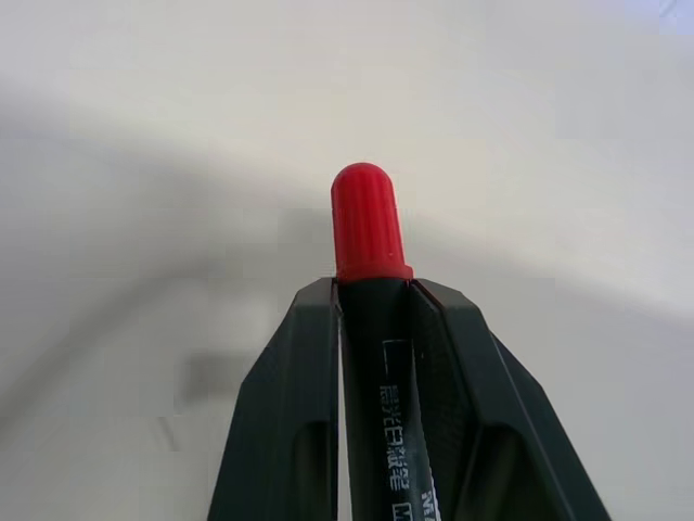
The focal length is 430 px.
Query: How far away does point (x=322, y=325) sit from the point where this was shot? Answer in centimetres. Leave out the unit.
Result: 7.3
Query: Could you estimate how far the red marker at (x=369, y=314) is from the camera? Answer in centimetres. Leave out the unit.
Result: 9.3
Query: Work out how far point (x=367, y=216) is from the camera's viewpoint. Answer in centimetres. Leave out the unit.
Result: 10.2
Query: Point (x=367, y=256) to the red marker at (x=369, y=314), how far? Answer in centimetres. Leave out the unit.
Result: 1.3
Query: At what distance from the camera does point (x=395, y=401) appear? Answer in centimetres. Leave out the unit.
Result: 8.7
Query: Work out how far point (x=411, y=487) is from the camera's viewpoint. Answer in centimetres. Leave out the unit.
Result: 8.2
